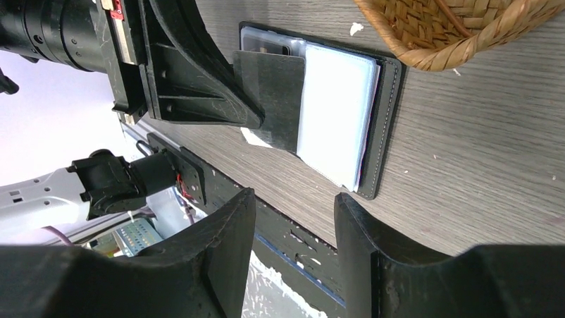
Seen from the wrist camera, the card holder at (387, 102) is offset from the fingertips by 5.7 centimetres to the right.
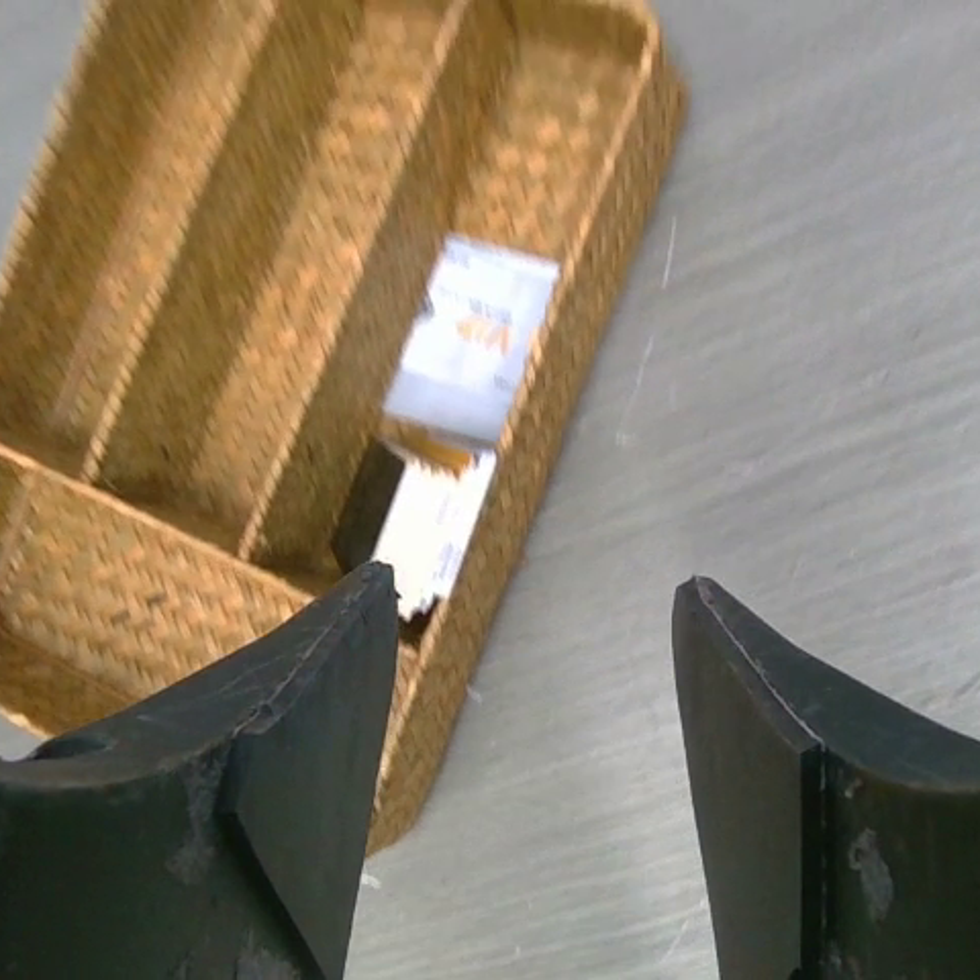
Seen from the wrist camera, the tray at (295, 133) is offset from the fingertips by 11.4 centimetres to the left.
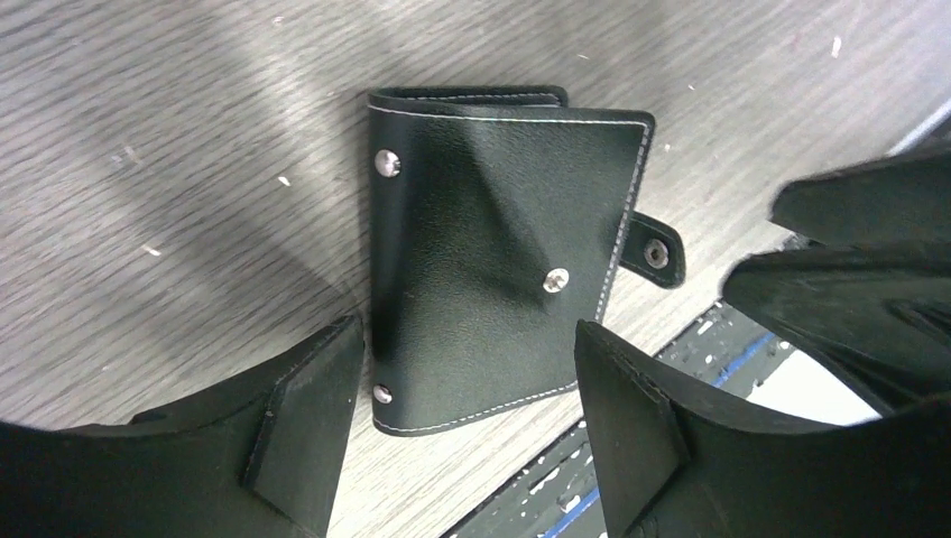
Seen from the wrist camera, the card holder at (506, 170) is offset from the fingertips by 1.1 centimetres to the right.
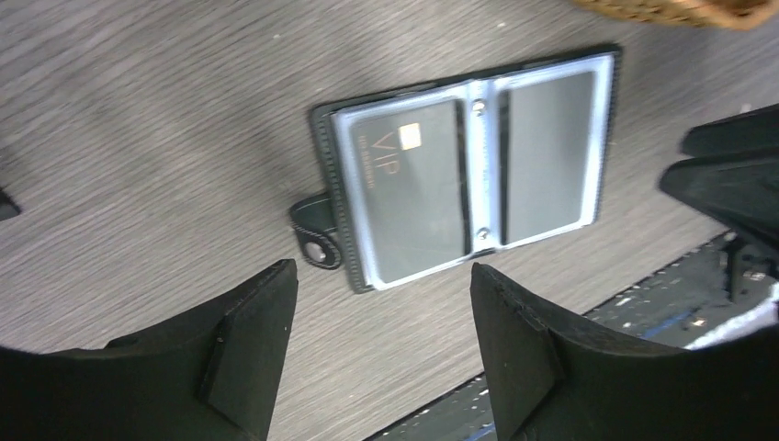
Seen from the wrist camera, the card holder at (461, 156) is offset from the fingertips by 3.8 centimetres to the right.
